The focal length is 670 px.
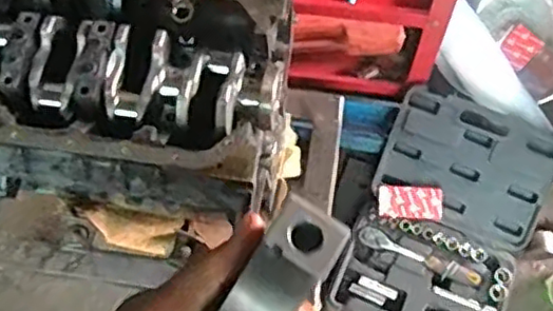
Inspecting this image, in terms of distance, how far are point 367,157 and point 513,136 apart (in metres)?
0.31

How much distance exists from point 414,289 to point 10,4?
928mm

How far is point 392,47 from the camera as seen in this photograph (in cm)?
148.1

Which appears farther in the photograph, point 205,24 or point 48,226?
point 48,226

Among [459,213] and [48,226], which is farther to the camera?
[459,213]

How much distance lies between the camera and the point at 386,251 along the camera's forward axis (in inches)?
55.47

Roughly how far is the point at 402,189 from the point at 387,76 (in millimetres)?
278

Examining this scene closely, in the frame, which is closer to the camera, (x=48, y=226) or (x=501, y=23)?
(x=48, y=226)

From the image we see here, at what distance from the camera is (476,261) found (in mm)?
1381

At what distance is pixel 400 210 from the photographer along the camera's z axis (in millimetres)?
1412

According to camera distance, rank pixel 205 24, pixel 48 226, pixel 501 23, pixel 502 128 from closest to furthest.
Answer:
1. pixel 205 24
2. pixel 48 226
3. pixel 502 128
4. pixel 501 23

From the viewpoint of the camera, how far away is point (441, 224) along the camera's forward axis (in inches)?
55.16

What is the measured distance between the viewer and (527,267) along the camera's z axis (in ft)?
4.67

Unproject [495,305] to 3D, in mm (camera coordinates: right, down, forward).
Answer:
(438, 299, 1361)

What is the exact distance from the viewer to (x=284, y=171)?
1.19 meters

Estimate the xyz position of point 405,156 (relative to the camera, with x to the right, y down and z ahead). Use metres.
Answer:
(0.271, 0.002, 1.416)

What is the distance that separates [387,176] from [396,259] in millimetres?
173

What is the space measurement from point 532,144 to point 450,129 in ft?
0.55

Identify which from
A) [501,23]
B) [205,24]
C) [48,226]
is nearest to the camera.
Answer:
[205,24]

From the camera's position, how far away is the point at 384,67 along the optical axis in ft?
5.03

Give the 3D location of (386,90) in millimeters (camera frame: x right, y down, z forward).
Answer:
(251, -149, 1529)

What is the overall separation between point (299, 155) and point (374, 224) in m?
0.30

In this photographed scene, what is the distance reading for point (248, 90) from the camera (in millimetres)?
914
